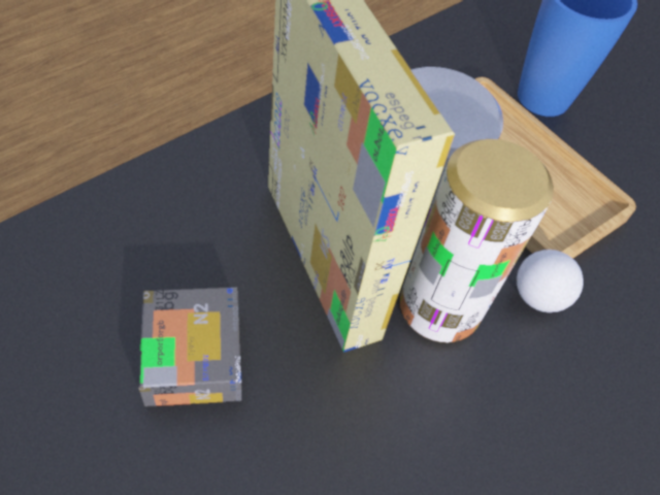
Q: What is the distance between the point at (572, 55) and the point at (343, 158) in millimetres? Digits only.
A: 260
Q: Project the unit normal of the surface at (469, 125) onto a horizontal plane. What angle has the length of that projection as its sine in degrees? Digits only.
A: 0
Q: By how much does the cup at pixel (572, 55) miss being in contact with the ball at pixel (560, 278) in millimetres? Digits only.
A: 152
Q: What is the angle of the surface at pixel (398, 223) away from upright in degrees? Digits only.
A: 0
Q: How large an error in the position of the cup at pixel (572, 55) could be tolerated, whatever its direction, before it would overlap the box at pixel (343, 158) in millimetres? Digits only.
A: 193
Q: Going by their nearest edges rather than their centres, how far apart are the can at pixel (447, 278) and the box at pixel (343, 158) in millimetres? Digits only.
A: 19
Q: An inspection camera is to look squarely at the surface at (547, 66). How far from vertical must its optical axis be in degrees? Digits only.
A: 84
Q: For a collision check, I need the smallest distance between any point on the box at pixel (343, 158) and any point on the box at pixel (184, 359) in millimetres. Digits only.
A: 52
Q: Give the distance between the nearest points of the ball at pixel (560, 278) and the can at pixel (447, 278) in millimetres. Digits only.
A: 23
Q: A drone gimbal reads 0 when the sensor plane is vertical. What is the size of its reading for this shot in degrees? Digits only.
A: 55
